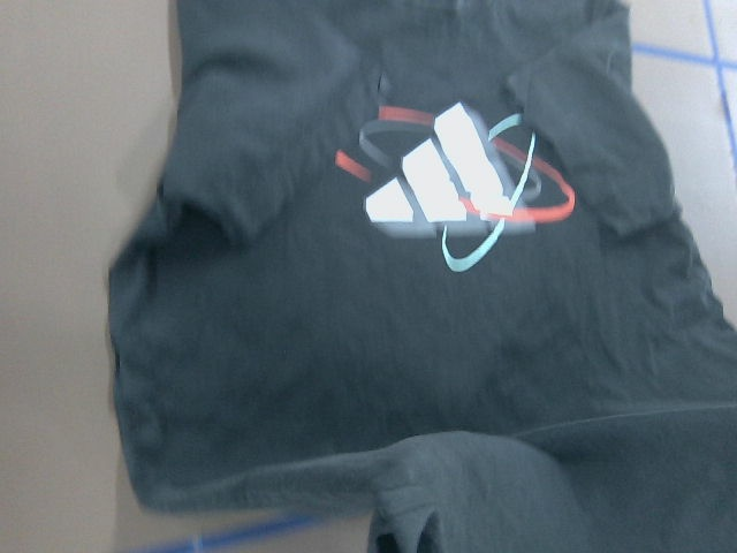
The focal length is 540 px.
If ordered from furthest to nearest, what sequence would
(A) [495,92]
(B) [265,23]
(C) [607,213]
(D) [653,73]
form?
(D) [653,73] > (C) [607,213] > (A) [495,92] > (B) [265,23]

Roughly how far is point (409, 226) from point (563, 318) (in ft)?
0.558

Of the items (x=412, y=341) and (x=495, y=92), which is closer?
(x=412, y=341)

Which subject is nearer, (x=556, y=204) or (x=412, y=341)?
(x=412, y=341)

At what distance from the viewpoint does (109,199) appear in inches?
13.81

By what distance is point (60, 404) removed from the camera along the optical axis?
1.067 ft

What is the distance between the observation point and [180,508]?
336 millimetres

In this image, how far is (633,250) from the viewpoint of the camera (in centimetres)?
52.7

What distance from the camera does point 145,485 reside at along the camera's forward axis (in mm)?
333

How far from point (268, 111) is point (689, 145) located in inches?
18.63

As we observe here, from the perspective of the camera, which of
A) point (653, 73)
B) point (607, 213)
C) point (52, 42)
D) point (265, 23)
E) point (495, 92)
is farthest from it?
point (653, 73)

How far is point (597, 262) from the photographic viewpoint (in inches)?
20.05

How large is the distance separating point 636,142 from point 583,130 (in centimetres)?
7.1

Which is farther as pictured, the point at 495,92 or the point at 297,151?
the point at 495,92

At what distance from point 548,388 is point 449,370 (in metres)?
0.097

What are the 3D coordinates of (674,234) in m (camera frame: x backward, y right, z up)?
(-0.545, 0.311, 0.046)

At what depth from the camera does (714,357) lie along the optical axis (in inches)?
20.88

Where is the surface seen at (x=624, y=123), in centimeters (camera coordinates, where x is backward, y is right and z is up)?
(-54.9, 26.2, 16.0)

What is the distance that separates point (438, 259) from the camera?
17.34 inches

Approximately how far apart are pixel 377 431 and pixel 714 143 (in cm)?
52.0

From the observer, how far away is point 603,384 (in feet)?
1.565

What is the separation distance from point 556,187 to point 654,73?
212mm

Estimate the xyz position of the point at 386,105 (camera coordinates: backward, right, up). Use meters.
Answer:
(-0.438, 0.014, 0.142)
